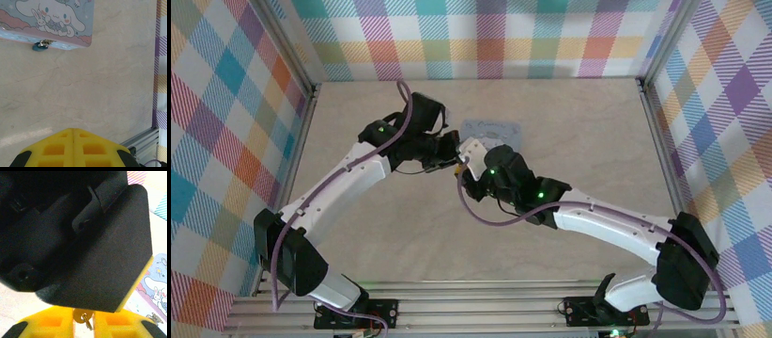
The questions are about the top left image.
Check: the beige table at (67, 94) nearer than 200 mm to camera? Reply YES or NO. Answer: NO
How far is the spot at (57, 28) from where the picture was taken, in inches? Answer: 9.1 in
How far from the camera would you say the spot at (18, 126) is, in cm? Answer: 27.4 cm
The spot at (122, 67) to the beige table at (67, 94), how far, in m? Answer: 0.235 m
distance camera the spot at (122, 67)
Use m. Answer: 0.481 m
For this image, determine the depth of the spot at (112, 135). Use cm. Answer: 47.2 cm
